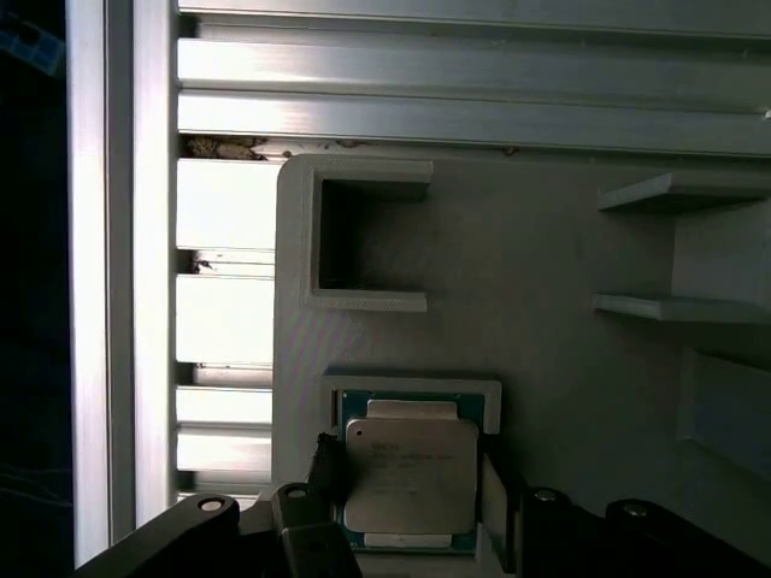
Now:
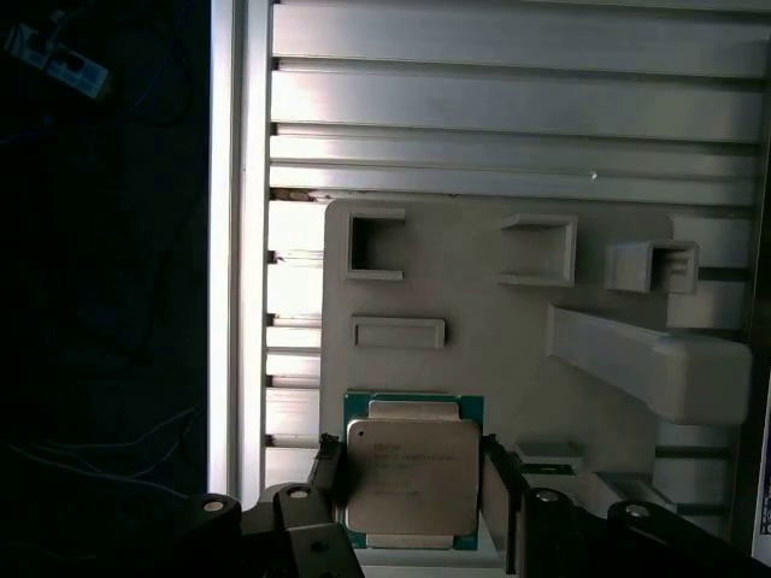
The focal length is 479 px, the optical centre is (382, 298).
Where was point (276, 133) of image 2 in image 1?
[190, 33]
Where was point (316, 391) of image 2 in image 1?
hidden
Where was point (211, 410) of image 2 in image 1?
[80, 531]
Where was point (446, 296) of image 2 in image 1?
[499, 333]
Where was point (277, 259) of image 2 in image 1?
[199, 265]
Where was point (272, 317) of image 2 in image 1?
[191, 367]
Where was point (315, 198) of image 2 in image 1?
[263, 155]
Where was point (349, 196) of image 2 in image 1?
[323, 151]
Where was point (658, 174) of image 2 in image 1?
out of view
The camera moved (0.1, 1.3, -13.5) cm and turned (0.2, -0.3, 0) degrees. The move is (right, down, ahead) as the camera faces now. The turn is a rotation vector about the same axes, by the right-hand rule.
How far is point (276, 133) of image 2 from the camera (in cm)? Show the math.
Same point in image 1: (190, 33)
Lens distortion: small
Corrected for the turn = (190, 33) rotated by (-0.2, 0.3, 0) degrees = (193, 36)
Parallax in y = 36 - 133 = -97 px
Pixels from centre = 36 - 298 = -262 px
Depth = (focal length * move down - pixels from centre * move ahead) / parallax = (479 * 1.3 - (-262) * (-13.5)) / (-97) = (622.7 - 3537) / (-97) = -2914.3 / (-97) = 30.0 cm
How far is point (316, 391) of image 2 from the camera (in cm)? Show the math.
Same point in image 1: hidden, so can't triangulate
Depth by eye: about 30.9 cm
